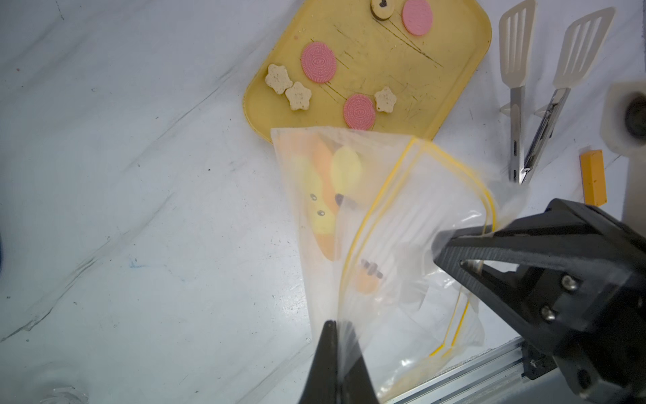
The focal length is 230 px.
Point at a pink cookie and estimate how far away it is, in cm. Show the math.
Position in the image: (317, 58)
Edges: (302, 67), (334, 57)
Apparent size = sqrt((334 - 302)**2 + (67 - 57)**2) = 34 px
Real size ~ 4.2 cm
Depth = focal length * real size / apparent size = 230 * 4.2 / 34 = 28.4 cm
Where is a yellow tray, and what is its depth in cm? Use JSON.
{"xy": [425, 66], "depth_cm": 30.6}
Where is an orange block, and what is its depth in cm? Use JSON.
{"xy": [593, 173], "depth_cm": 37.7}
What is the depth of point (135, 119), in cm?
23.6
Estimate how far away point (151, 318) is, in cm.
25.9
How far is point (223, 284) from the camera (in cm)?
27.4
